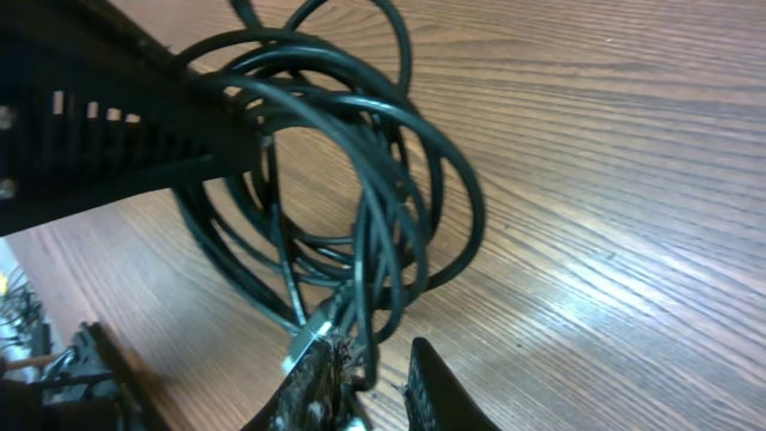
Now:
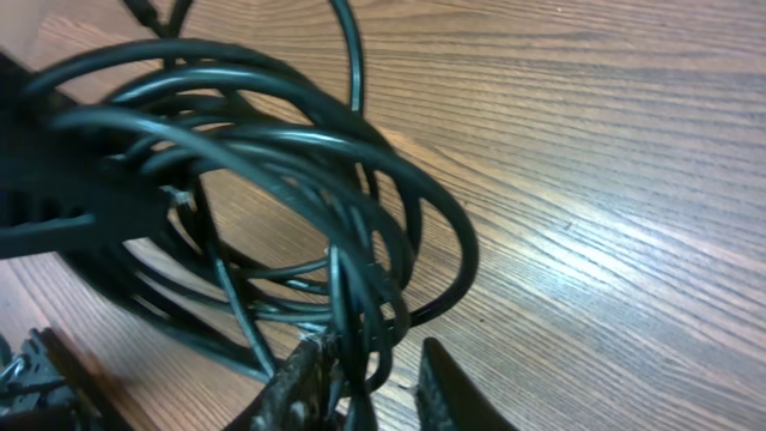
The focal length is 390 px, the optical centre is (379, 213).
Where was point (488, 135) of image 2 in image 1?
[532, 161]
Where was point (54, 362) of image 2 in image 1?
[101, 355]
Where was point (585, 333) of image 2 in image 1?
[627, 366]
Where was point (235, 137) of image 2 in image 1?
moved
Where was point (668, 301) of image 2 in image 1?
[718, 340]
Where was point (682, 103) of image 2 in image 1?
[737, 137]
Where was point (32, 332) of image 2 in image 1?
[82, 325]
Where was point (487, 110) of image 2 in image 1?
[531, 136]
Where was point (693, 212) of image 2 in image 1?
[747, 249]
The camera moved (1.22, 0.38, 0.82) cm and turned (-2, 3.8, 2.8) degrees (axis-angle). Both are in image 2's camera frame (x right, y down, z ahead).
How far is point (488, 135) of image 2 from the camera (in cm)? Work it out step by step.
Same point in image 1: (532, 161)
Lens distortion: small
Corrected for the turn = (532, 161) rotated by (2, -3.8, -2.8) degrees = (501, 142)
Parallax in x = 501 − 488 = 13 px
Pixels from centre = 501 − 379 = 122 px
Depth = (focal length × move right − pixels from centre × move ahead) / parallax = (390 × 1.22 − 122 × 0.82) / 13 = (475.8 − 100.04) / 13 = 375.76 / 13 = 28.9 cm
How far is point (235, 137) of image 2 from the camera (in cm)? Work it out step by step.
Same point in image 1: it moved, so can't triangulate
Depth ≈ 8.0 cm
